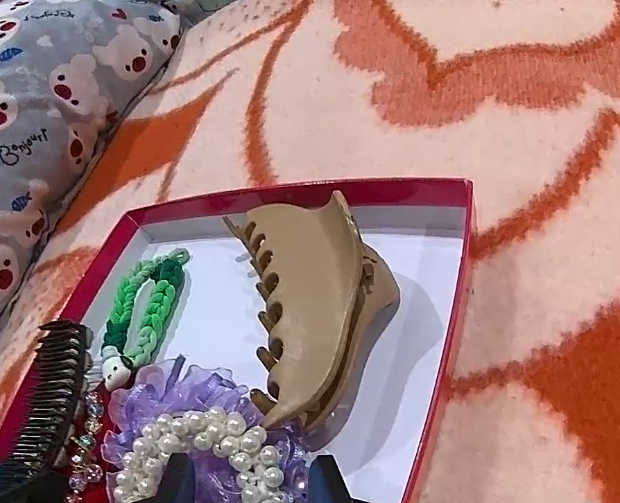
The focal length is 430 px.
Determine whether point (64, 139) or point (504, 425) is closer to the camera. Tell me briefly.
Point (504, 425), it seems.
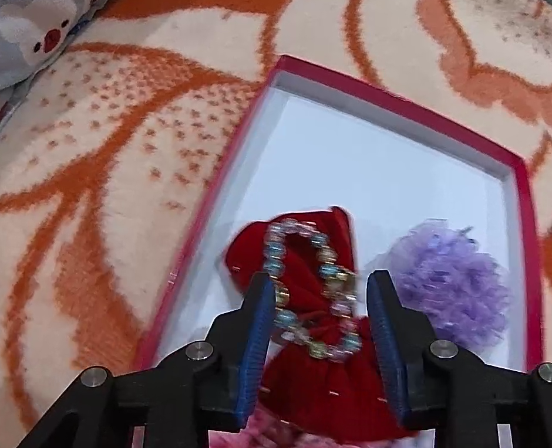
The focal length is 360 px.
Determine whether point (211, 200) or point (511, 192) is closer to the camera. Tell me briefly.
Point (211, 200), it seems.
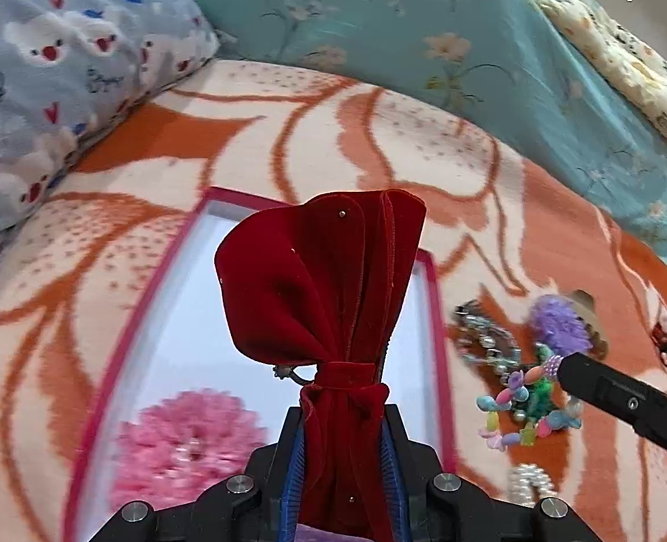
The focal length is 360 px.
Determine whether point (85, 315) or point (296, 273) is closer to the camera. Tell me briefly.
Point (296, 273), it seems.
